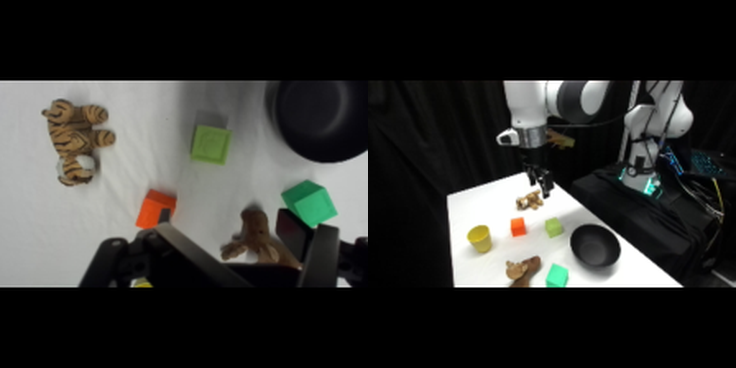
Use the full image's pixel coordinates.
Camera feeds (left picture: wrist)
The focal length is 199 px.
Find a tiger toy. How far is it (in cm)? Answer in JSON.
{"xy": [76, 140], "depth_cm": 28.4}
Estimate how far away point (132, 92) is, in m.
0.339
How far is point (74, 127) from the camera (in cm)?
31.2
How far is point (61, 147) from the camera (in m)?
0.305
